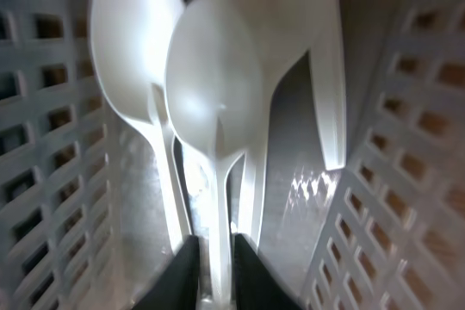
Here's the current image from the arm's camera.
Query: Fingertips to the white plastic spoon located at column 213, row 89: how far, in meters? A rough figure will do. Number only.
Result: 0.06
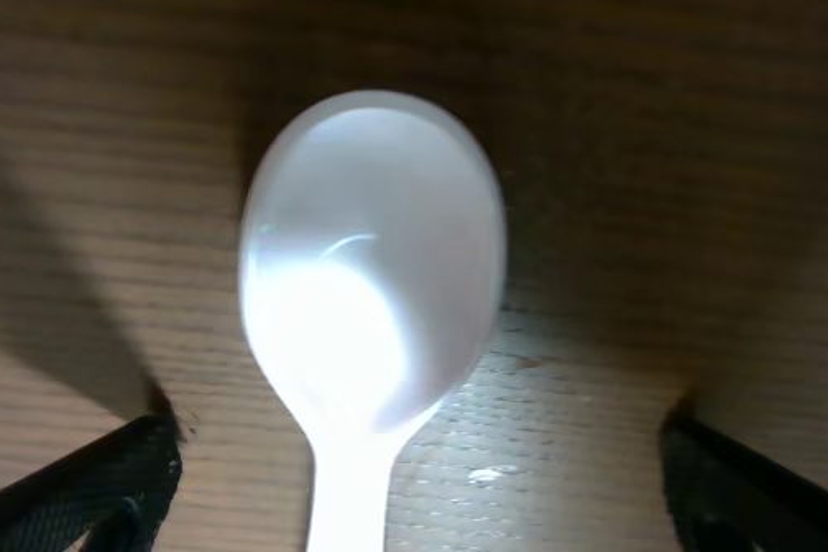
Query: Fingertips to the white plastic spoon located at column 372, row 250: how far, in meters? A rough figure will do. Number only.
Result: 0.04
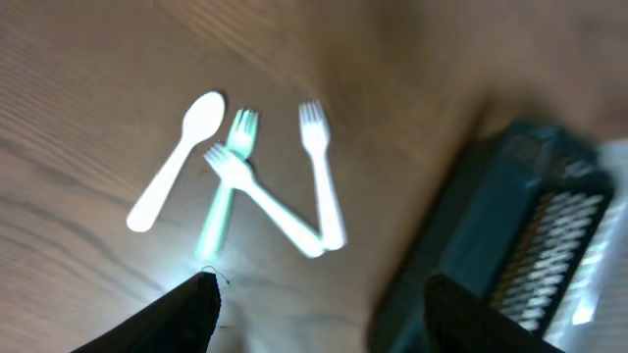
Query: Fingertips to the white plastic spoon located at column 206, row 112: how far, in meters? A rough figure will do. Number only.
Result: 0.27
